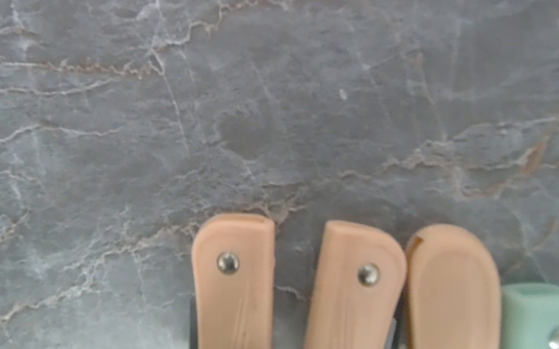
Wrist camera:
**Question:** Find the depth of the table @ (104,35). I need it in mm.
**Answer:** 103 millimeters.

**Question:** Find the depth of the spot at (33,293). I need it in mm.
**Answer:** 111 millimeters.

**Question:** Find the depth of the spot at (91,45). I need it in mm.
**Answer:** 103 millimeters.

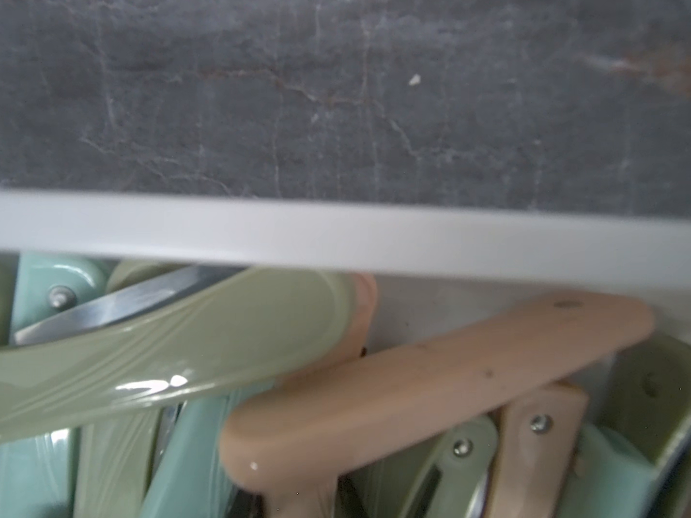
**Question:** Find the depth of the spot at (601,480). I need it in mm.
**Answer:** 89 millimeters.

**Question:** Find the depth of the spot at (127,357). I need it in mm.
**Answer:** 67 millimeters.

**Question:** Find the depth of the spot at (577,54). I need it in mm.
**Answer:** 97 millimeters.

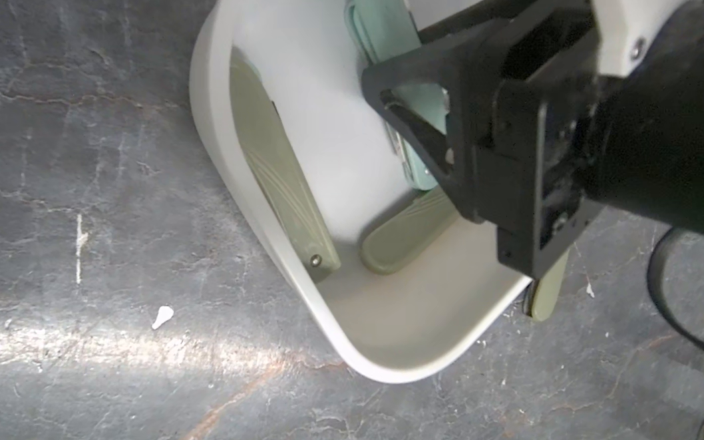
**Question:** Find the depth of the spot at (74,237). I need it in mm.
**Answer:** 153 millimeters.

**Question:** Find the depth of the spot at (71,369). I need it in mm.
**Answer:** 161 millimeters.

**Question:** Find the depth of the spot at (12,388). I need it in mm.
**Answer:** 149 millimeters.

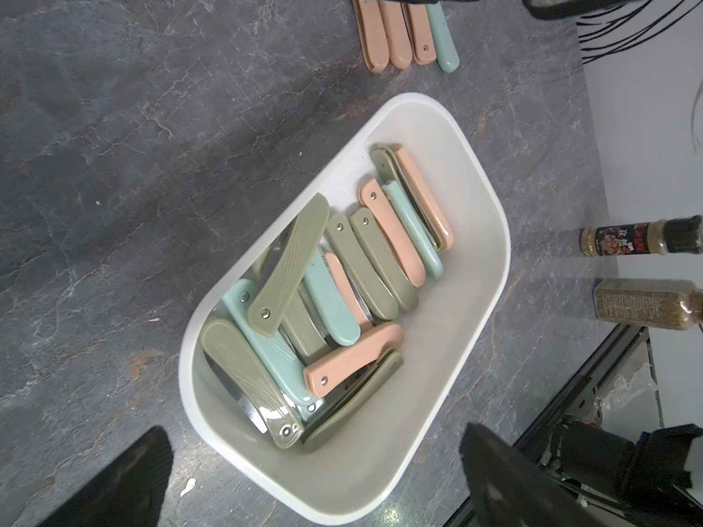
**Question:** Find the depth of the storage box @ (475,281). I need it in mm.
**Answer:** 283 millimeters.

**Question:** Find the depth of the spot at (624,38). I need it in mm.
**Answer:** 486 millimeters.

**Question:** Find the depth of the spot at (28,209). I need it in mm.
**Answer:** 146 millimeters.

